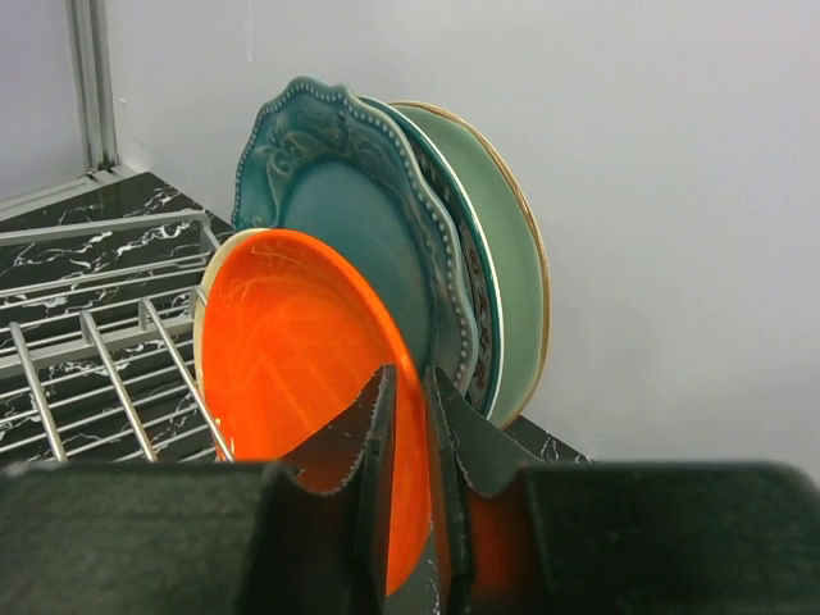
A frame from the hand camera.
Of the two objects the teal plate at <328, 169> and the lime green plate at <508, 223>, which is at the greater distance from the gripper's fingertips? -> the teal plate
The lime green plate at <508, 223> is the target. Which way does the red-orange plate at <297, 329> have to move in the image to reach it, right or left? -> right
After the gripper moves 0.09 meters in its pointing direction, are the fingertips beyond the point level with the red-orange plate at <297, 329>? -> yes
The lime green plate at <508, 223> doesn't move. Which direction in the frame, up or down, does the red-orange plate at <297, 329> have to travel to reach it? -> up
